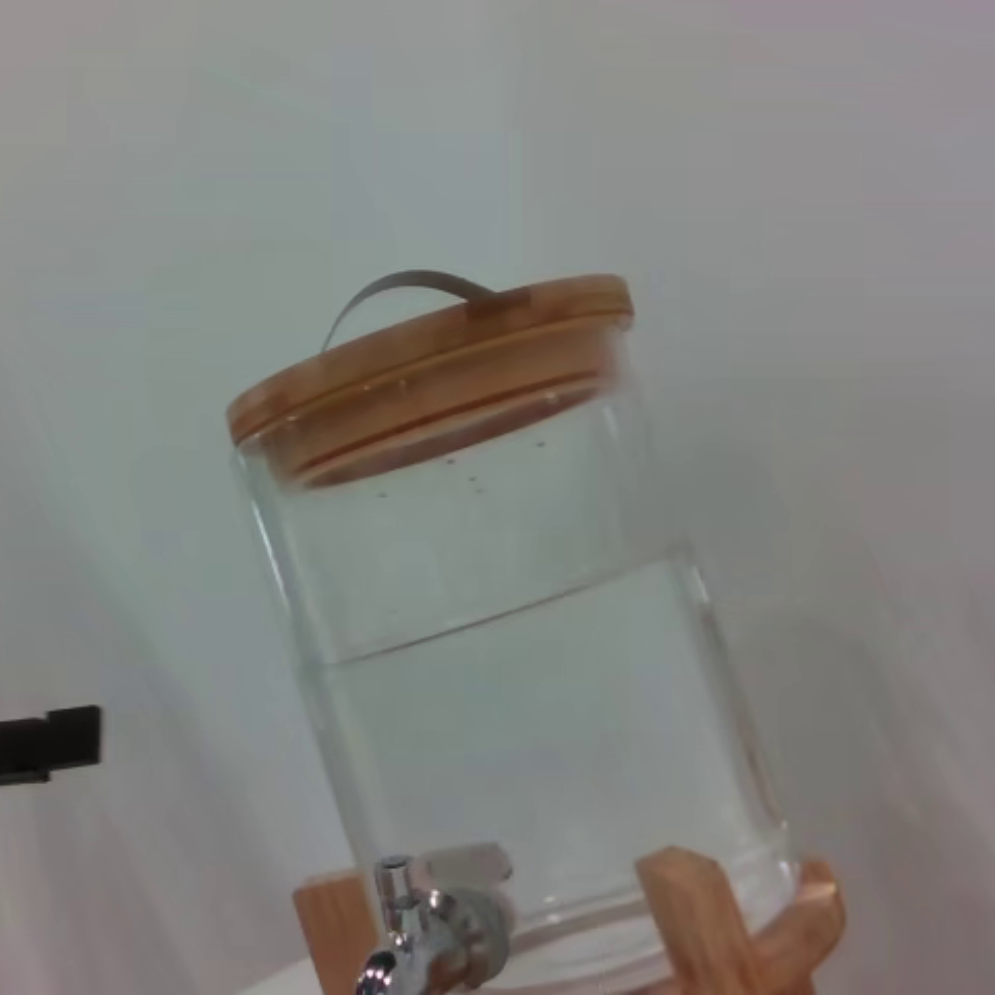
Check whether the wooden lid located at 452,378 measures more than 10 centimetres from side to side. No.
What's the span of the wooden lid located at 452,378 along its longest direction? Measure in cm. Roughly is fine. 13 centimetres.
